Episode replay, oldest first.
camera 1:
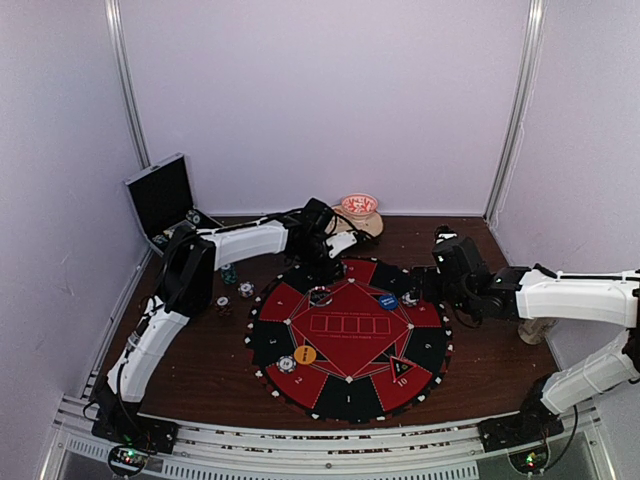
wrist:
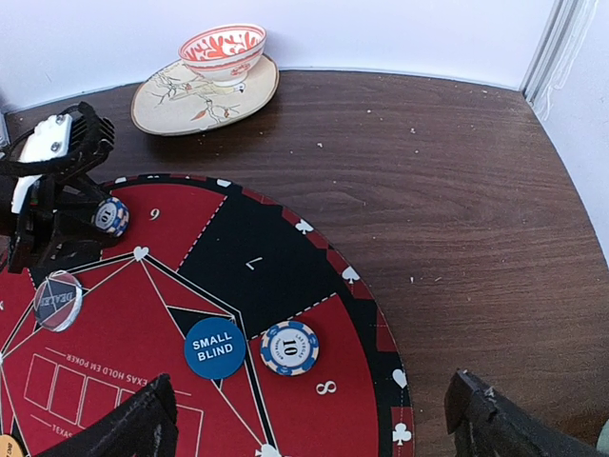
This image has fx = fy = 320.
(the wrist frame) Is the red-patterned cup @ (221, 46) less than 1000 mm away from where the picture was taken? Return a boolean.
True
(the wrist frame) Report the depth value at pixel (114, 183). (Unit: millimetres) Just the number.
317
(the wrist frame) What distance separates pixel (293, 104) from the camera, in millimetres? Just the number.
383
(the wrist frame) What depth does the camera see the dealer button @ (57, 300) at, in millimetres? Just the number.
236
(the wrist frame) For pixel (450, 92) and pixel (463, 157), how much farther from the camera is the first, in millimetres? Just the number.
69
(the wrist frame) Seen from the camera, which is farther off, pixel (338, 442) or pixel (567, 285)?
pixel (567, 285)
